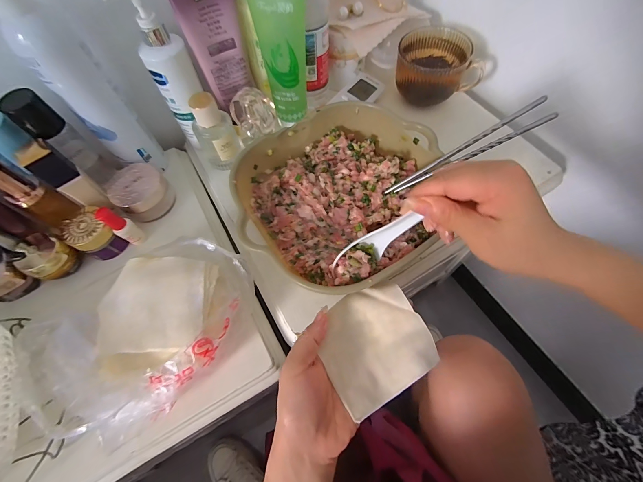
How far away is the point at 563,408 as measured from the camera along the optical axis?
71.0cm

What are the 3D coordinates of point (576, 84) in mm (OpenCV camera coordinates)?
(353, -217, 405)

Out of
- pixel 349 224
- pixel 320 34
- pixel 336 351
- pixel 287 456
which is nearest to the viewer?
pixel 287 456

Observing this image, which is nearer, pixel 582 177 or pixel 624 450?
pixel 624 450

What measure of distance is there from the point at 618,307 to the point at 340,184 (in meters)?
0.269

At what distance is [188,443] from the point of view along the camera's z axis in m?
0.597

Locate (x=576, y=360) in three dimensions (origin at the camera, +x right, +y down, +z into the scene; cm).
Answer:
(55.7, 26.2, 63.9)

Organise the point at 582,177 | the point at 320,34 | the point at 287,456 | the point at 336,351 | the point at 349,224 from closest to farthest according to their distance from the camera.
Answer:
the point at 287,456 < the point at 336,351 < the point at 349,224 < the point at 320,34 < the point at 582,177

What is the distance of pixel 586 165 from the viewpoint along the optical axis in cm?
42.8

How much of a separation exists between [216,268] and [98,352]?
0.137 m

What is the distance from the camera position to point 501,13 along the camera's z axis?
46.6cm

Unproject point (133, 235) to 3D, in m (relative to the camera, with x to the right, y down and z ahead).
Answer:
(-0.240, -0.008, 0.375)

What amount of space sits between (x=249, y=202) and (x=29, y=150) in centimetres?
24.0

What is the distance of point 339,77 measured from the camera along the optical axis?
48.0 cm

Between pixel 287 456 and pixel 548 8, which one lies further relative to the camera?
pixel 548 8

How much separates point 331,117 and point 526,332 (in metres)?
0.695

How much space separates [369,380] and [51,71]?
43.0 centimetres

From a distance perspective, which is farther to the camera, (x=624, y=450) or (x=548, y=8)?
(x=548, y=8)

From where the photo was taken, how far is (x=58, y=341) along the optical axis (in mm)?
278

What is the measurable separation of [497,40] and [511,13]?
0.121 feet

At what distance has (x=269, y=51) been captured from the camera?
14.29 inches

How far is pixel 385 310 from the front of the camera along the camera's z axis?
0.263m

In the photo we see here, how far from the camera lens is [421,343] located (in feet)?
0.817
